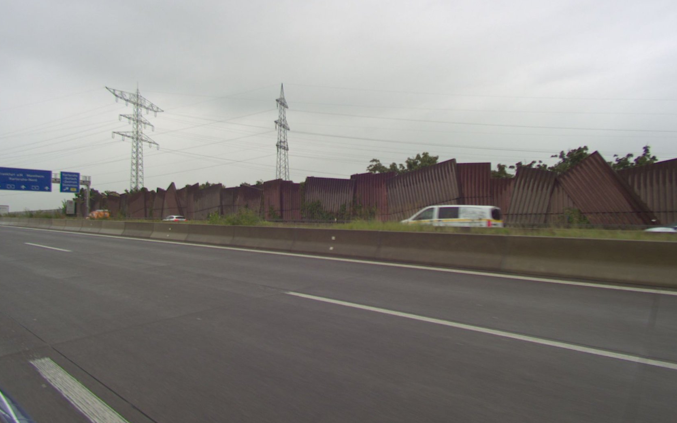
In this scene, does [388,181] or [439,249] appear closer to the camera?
[439,249]

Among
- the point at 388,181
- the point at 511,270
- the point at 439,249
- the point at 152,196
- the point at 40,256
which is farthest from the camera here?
the point at 152,196

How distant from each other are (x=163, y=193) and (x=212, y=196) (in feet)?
44.9

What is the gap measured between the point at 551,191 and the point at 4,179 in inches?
3443

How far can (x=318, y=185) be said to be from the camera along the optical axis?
4191cm

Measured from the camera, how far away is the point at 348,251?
40.3 ft

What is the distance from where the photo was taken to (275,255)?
13343 millimetres

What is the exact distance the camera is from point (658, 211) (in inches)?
969

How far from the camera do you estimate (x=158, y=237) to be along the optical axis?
20049 mm

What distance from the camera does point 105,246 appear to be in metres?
17.4

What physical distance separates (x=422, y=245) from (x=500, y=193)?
2200 cm

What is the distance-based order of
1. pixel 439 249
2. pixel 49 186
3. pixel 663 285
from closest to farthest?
pixel 663 285, pixel 439 249, pixel 49 186

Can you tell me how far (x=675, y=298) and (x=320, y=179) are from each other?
3622cm

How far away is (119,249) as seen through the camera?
15.8 meters

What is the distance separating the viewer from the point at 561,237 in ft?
31.6

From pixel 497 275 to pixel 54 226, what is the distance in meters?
34.2

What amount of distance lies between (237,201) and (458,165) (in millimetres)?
29484

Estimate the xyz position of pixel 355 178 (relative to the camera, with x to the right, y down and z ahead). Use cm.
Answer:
(164, -314, 3916)

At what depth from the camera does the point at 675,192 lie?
79.3 feet

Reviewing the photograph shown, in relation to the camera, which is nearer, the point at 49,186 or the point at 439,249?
the point at 439,249

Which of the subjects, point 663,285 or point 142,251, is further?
point 142,251

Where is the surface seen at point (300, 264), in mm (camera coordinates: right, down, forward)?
(-1042, 1389, 10922)

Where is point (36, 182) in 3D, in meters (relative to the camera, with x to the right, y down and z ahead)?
(-57.95, -5.36, 75.52)
